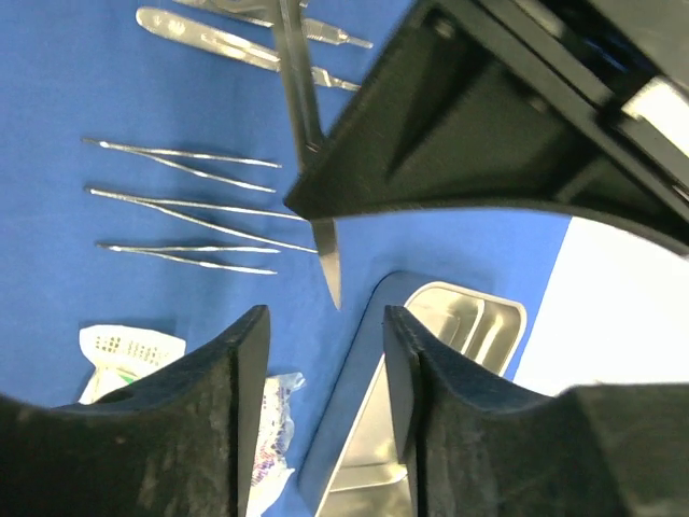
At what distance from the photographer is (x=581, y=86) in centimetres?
9.6

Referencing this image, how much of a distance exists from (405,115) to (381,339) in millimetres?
220

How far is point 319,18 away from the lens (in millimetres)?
243

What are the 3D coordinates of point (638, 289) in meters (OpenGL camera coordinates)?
(0.368, -0.036, -0.528)

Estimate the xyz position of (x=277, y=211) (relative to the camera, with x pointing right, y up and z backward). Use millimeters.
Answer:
(-44, 31, -270)

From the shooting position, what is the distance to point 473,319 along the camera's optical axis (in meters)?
0.418

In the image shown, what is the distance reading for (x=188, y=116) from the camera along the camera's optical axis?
229 millimetres

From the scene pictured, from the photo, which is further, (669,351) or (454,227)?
(669,351)

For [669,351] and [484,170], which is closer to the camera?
[484,170]

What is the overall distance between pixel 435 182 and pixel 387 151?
0.058 ft

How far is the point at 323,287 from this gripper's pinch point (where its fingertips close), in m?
0.163

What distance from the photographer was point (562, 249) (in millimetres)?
467

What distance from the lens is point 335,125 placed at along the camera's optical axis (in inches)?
5.01

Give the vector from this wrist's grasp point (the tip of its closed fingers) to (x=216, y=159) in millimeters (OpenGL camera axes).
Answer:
(-67, 76, -93)

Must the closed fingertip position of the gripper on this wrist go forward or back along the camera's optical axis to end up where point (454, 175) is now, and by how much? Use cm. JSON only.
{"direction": "back", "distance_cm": 2.2}

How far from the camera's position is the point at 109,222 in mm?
227

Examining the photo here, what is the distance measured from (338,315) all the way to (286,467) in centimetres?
12.6

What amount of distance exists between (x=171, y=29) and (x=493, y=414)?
237mm

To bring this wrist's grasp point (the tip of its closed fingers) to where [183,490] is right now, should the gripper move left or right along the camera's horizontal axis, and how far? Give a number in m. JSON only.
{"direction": "left", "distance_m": 0.020}

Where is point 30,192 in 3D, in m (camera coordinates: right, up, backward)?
(-0.155, 0.034, -0.206)

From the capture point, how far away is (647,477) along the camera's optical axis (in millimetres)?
30

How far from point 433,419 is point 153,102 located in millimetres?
215

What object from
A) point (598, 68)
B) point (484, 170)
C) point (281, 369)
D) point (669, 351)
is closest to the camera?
point (598, 68)

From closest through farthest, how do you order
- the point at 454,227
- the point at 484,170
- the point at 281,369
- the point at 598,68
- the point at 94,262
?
the point at 598,68
the point at 484,170
the point at 94,262
the point at 281,369
the point at 454,227

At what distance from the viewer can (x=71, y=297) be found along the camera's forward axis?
0.754ft
